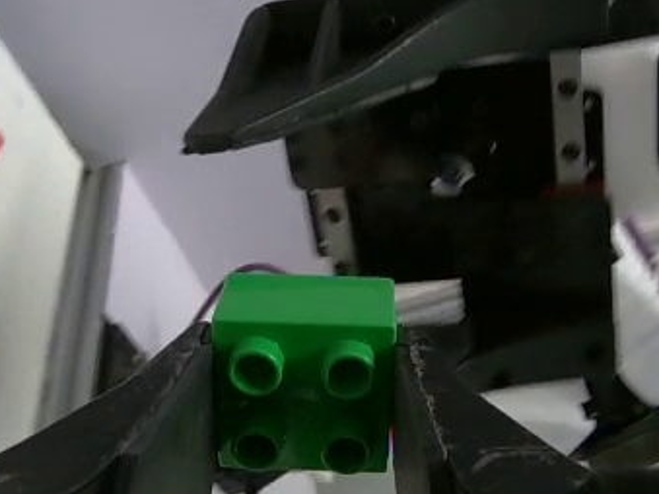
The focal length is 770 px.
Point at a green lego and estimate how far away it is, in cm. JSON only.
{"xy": [304, 376], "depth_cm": 13.2}
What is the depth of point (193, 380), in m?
0.11
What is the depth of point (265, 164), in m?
0.73
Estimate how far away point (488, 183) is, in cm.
25.3
